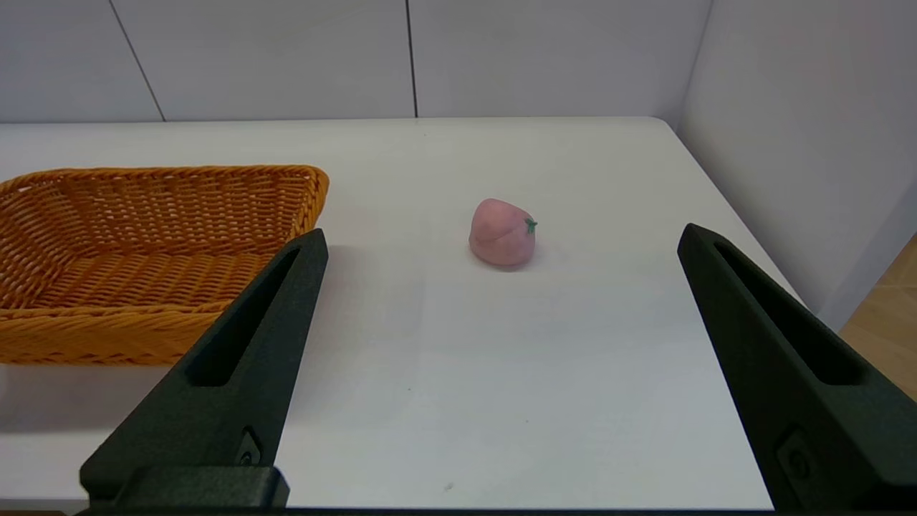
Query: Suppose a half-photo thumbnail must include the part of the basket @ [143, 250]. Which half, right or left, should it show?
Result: Left
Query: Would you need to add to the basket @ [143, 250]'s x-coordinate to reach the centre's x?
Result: Yes
